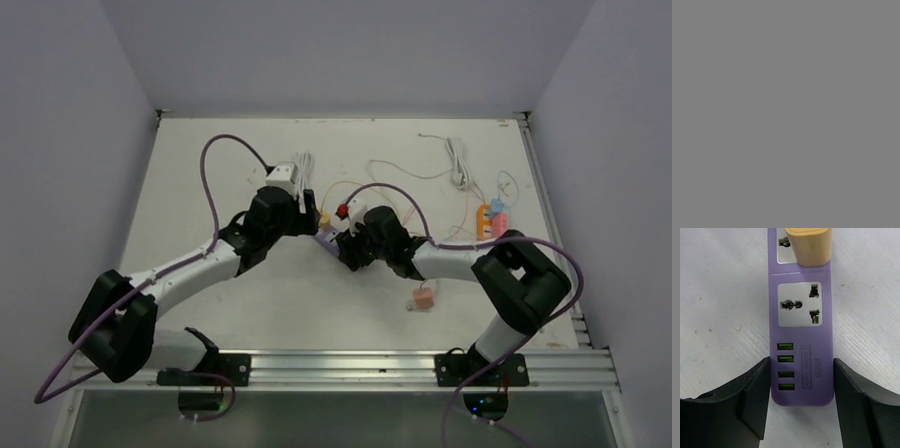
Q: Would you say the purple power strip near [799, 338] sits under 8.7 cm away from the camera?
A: no
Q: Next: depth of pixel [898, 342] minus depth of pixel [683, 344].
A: -3.7 cm
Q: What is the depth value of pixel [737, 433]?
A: 7.4 cm
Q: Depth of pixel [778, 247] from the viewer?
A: 14.2 cm
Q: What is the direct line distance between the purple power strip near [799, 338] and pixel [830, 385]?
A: 4.2 cm
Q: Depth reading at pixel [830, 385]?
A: 13.2 cm
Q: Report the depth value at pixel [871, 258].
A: 15.7 cm
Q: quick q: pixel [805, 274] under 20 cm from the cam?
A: yes
